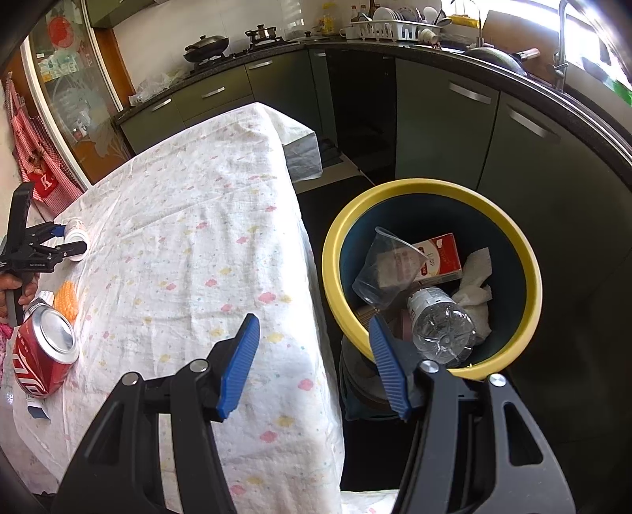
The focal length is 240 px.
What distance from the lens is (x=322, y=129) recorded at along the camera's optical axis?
1550 millimetres

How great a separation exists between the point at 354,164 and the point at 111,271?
56.75 inches

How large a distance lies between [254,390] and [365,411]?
1.616 feet

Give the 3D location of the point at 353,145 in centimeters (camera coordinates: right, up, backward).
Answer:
(22.1, 62.8, -122.4)

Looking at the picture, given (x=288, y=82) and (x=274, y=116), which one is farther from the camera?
(x=288, y=82)

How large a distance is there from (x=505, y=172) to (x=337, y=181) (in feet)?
3.341

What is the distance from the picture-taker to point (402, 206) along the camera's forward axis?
283mm

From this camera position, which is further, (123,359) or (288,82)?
(288,82)

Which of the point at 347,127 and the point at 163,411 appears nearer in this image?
the point at 163,411

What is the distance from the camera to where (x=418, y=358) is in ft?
0.267

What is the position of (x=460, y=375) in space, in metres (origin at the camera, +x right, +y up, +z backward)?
(0.109, -0.085, -0.141)

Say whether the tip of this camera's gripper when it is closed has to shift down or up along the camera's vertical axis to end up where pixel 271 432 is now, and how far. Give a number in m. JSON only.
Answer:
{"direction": "down", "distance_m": 0.056}

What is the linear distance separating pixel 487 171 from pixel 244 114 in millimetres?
564

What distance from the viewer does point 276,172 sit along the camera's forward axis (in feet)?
0.803

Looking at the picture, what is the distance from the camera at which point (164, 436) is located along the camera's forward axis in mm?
104

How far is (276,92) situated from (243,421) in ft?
5.344

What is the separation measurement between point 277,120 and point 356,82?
0.724 m

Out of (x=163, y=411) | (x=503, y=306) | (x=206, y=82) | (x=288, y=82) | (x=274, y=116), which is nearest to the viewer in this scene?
(x=163, y=411)

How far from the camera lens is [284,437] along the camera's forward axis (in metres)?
0.103

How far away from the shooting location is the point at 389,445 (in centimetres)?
57.6

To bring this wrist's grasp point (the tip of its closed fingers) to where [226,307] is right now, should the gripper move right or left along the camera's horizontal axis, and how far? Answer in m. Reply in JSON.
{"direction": "left", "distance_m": 0.060}

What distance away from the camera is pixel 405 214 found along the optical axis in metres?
0.290

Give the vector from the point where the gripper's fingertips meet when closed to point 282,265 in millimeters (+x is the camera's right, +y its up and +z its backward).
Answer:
(-23, 32, -41)

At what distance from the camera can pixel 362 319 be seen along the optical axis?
268mm

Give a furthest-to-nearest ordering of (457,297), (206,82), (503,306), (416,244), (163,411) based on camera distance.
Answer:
(206,82), (416,244), (457,297), (503,306), (163,411)

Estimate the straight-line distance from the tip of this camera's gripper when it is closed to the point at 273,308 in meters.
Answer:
0.034

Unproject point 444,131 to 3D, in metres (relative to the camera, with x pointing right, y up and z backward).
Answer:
(0.374, 0.365, -0.547)
